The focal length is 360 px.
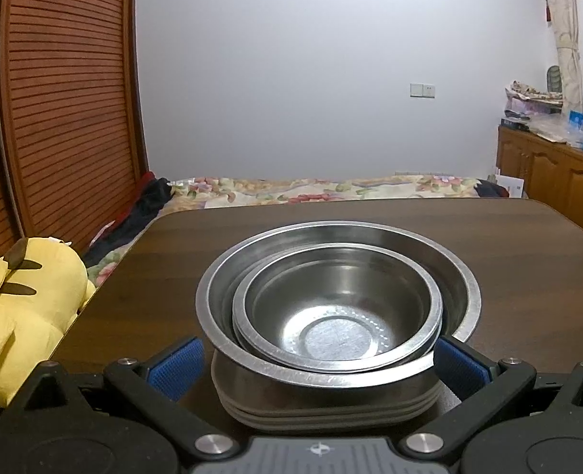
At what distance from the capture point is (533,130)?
64.47 inches

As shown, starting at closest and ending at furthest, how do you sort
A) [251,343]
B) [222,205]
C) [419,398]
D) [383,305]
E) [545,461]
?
[545,461] → [419,398] → [251,343] → [383,305] → [222,205]

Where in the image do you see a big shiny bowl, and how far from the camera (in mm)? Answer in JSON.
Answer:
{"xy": [457, 279], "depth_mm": 209}

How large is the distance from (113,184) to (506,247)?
120.2 cm

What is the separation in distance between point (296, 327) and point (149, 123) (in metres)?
2.277

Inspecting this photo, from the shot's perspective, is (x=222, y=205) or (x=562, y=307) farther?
(x=222, y=205)

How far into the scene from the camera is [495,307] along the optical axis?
280 millimetres

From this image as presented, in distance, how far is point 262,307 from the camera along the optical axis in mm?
244

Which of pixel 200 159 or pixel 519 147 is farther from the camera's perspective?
pixel 200 159

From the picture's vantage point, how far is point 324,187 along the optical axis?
1.498m

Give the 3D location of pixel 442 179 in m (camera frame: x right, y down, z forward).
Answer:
(0.663, -0.261, 1.479)

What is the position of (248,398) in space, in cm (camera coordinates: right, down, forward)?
(-2.5, 8.9, 18.5)

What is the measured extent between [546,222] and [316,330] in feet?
1.435

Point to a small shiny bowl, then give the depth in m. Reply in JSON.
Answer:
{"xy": [342, 306], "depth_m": 0.262}

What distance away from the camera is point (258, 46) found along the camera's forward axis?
1.947m

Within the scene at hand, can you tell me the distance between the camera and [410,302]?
0.230 m

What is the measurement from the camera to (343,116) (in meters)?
2.114

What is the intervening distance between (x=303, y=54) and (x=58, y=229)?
5.603 ft

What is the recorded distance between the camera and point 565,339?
0.735 feet
